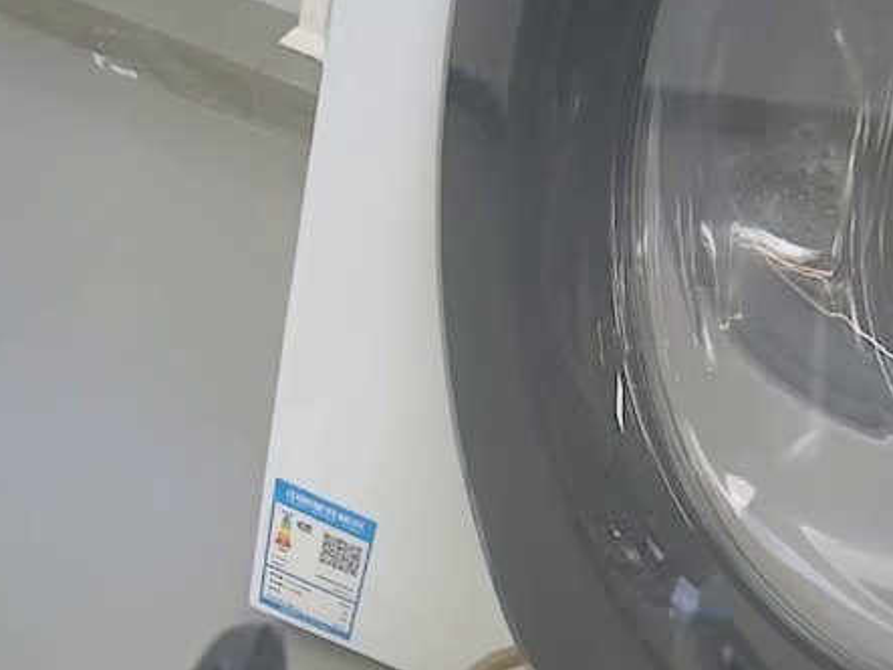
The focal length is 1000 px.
<question>width check, the blue label sticker @ column 315, row 531 vs 20 cm: is it wider</question>
<answer>Nope</answer>
<question>How far off is the blue label sticker @ column 315, row 531 from whoever took this picture (cm)?</question>
<answer>About 57.5 cm</answer>
